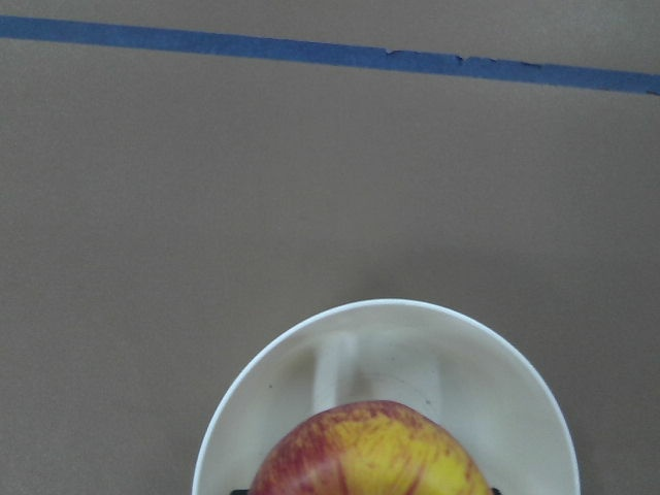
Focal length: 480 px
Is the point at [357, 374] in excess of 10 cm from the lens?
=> Yep
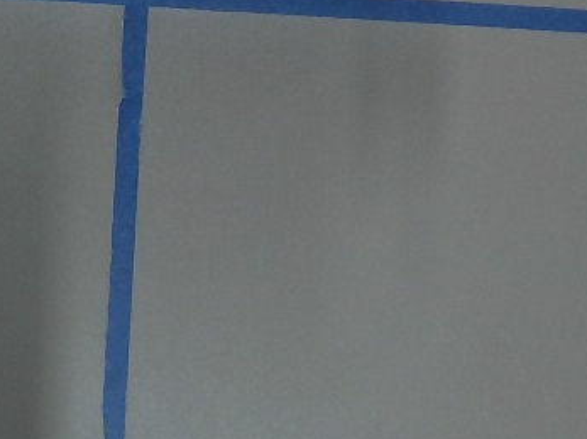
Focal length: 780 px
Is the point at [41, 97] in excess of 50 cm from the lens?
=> Nope
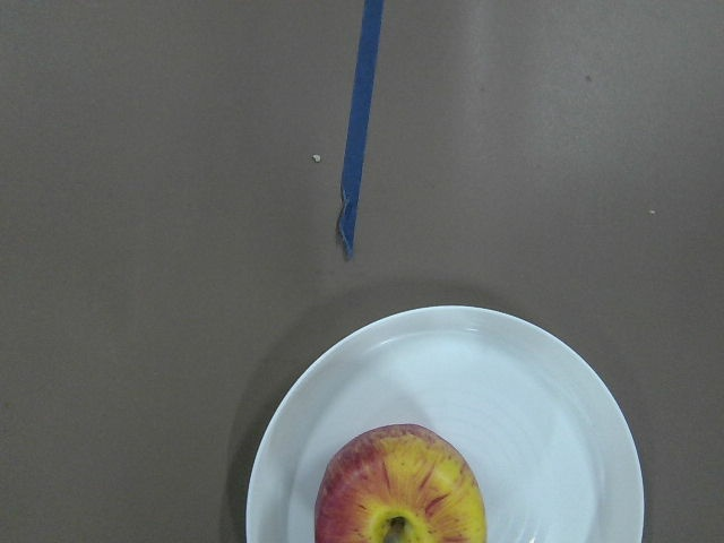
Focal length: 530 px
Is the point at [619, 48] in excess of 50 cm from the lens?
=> Nope
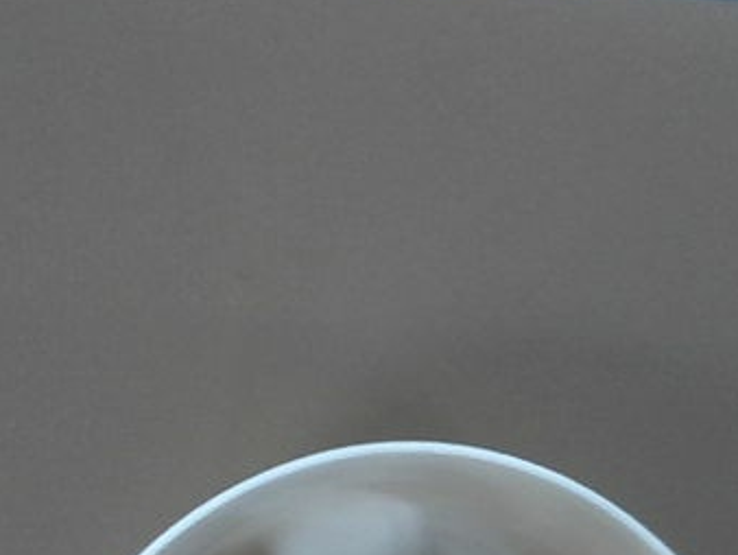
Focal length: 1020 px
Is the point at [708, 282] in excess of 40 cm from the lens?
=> Nope
